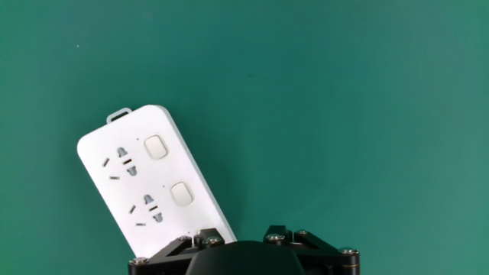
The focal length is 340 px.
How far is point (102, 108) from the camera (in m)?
0.293
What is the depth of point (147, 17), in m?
0.291
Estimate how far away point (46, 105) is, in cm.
28.9
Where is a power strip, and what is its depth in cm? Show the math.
Location: (138, 161)
Edge pixels: (110, 211), (196, 165)
Apparent size = √((196 - 110)² + (211 - 165)²) = 98 px
Actual size ≈ 7.6 cm
Depth = focal length × actual size / apparent size = 340 × 7.6 / 98 = 26.4 cm
